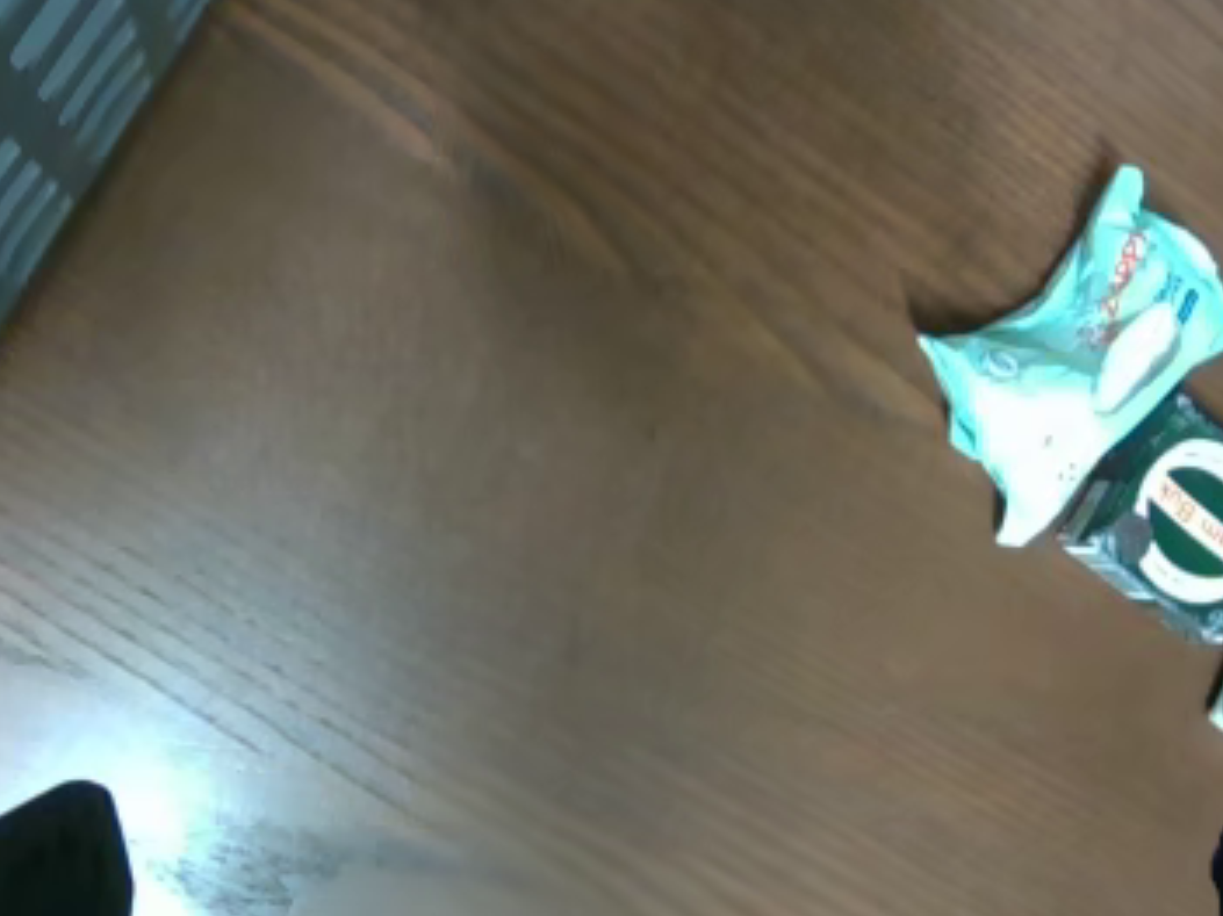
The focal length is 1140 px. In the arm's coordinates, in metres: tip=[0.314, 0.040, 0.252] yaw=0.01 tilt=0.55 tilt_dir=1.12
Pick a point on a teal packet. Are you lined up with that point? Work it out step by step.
Teal packet: at (1067, 367)
Spot straight below the gripper: (433, 586)
Gap right in the picture ≈ 0.197 m
Gap up in the picture ≈ 0.072 m
Picture right, in the arm's axes = (cos(yaw), sin(yaw)) = (cos(0.01), sin(0.01)) = (1.000, 0.010)
Picture up, in the arm's axes = (-sin(yaw), cos(yaw)) = (-0.010, 1.000)
Move = gap right × picture right + gap up × picture up = 0.197 × (1.000, 0.010) + 0.072 × (-0.010, 1.000) = (0.196, 0.074) m
New position = tip + move = (0.314, 0.040) + (0.196, 0.074) = (0.510, 0.114) m
Length of the move = √(0.196² + 0.074²) = 0.210 m
Lined up (within 0.02 m)? 0.210 ≥ 0.02, so no
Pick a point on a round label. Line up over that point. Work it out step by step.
Round label: at (1200, 499)
Spot straight below the gripper: (433, 586)
Gap right in the picture ≈ 0.252 m
Gap up in the picture ≈ 0.030 m
Picture right, in the arm's axes = (cos(yaw), sin(yaw)) = (cos(0.01), sin(0.01)) = (1.000, 0.010)
Picture up, in the arm's axes = (-sin(yaw), cos(yaw)) = (-0.010, 1.000)
Move = gap right × picture right + gap up × picture up = 0.252 × (1.000, 0.010) + 0.030 × (-0.010, 1.000) = (0.252, 0.033) m
New position = tip + move = (0.314, 0.040) + (0.252, 0.033) = (0.566, 0.073) m
Length of the move = √(0.252² + 0.033²) = 0.254 m
Lined up before the move (within 0.02 m)? 0.254 ≥ 0.02, so no
